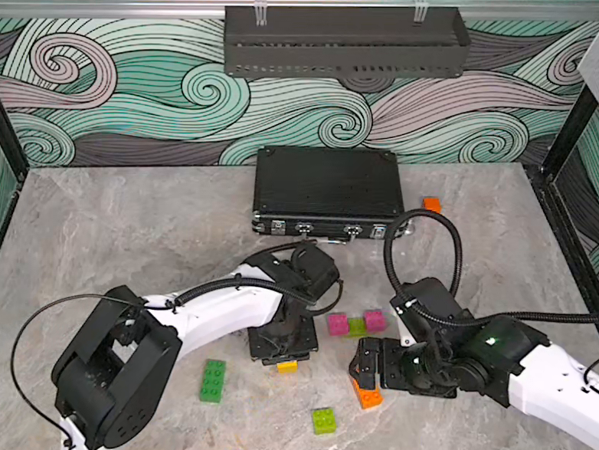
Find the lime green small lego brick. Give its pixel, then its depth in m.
(323, 420), 0.863 m
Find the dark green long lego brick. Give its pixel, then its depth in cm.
(214, 376), 91.0 cm
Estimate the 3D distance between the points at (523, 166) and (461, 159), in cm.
13.7
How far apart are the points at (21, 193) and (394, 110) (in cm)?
81.7
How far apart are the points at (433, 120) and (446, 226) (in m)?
0.518
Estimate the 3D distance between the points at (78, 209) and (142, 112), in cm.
24.6
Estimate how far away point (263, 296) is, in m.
0.643
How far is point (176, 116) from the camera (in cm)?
118.3
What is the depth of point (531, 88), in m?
1.130
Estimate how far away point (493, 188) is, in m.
1.203
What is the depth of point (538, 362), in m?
0.543
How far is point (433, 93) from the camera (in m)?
1.140
